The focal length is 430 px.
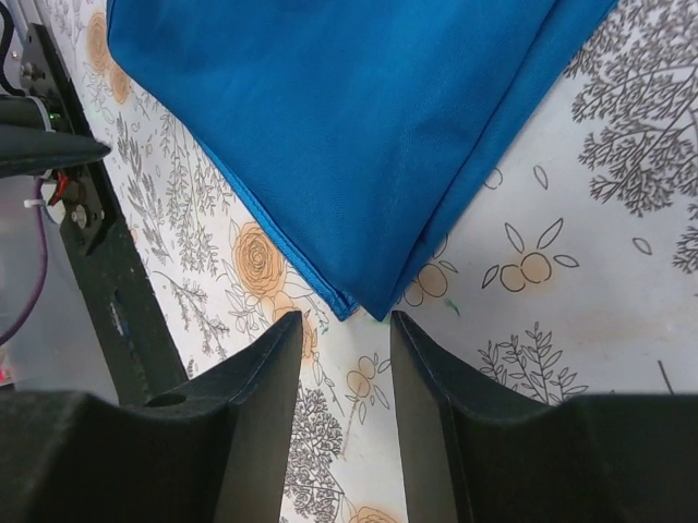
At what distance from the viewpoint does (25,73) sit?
0.375m

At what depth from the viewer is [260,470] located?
82 mm

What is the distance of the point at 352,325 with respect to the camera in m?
0.184

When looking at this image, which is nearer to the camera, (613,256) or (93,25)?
(613,256)

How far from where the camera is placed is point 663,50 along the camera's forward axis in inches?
4.15

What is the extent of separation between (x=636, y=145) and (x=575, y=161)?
0.015 m

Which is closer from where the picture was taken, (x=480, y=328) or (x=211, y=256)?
(x=480, y=328)

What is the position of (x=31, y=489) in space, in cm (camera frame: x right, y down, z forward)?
(-2.2, 1.6, 3.0)

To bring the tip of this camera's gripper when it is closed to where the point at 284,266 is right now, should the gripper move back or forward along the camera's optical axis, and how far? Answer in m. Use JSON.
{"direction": "forward", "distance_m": 0.057}

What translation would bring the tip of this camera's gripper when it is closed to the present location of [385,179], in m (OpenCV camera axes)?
(0.014, -0.050, 0.003)

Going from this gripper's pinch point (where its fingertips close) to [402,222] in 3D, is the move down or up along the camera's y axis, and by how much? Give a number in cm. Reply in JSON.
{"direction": "up", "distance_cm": 3.4}

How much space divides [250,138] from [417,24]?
0.294 ft

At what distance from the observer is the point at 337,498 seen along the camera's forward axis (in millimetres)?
206

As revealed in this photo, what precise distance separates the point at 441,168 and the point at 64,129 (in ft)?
1.106

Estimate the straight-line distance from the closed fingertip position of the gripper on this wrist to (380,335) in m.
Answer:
0.030

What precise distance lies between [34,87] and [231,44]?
29.0 centimetres

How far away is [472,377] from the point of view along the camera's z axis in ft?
0.289

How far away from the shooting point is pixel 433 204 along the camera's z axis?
14.0cm

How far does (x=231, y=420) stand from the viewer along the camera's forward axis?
0.209ft

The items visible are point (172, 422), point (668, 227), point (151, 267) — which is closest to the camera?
point (172, 422)

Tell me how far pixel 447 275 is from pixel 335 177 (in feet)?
0.192

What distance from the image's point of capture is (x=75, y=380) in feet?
1.443

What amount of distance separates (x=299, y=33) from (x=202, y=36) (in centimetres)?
6.5

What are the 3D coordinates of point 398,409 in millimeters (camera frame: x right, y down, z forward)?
(14, 42, 124)

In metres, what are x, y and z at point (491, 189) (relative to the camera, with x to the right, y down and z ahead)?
(0.046, -0.025, 0.138)

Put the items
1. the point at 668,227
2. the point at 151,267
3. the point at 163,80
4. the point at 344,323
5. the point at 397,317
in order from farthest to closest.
1. the point at 151,267
2. the point at 163,80
3. the point at 344,323
4. the point at 397,317
5. the point at 668,227

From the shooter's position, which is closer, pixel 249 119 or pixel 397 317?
pixel 397 317
